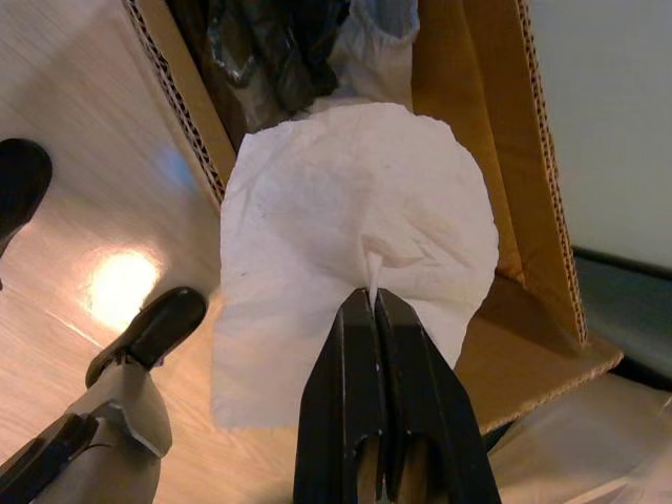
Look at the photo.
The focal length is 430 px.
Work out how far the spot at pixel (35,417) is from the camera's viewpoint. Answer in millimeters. The spot at pixel (35,417) sits about 589 millimeters away.
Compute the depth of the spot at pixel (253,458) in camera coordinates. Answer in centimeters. The depth is 69.9 centimeters.
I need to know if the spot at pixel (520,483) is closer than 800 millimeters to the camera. yep
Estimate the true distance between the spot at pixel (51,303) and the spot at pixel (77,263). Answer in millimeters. 65 millimeters
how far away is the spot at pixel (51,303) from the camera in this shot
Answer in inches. Somewhere near 22.4 inches.
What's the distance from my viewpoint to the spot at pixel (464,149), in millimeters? The spot at pixel (464,149) sits about 131 millimeters away.
